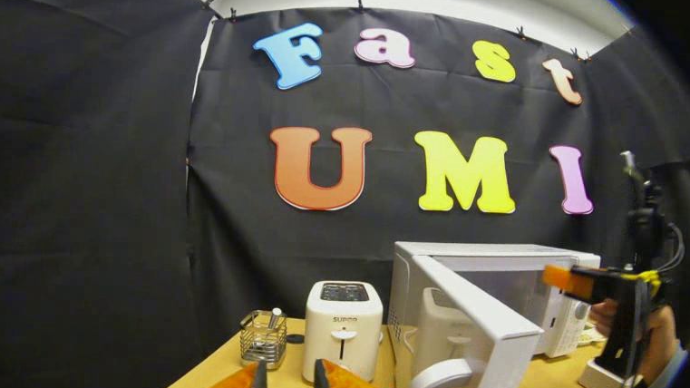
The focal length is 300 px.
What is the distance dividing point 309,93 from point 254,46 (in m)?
0.332

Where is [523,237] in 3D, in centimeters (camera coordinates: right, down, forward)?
(57.9, 12.9, 79.5)

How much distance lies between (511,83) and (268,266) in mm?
1157

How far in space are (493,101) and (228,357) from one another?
1149 millimetres

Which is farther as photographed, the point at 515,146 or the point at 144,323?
the point at 515,146

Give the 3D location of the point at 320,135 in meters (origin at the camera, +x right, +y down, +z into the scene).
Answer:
(-0.069, -0.203, 0.866)

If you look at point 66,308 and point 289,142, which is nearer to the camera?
point 66,308

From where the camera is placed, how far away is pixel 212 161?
0.810 m

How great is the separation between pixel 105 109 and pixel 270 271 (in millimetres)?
687

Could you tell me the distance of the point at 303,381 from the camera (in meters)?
0.353

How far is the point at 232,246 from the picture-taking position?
2.573ft

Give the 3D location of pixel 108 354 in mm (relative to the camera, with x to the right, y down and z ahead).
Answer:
(-565, 423, 417)

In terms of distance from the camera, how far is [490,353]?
0.107m

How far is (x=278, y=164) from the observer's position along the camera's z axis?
834 mm

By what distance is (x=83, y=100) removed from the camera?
45.1 centimetres

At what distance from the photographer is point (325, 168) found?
844 mm

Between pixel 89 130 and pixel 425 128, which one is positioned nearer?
pixel 89 130

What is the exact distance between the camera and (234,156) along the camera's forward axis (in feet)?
2.713

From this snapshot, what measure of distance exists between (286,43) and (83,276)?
3.428 feet

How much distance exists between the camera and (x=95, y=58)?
0.461 meters

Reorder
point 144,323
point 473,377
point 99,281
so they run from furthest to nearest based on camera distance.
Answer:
point 144,323 → point 99,281 → point 473,377

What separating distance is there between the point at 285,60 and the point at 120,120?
0.592m

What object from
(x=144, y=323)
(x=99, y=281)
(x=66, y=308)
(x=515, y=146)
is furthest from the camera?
(x=515, y=146)
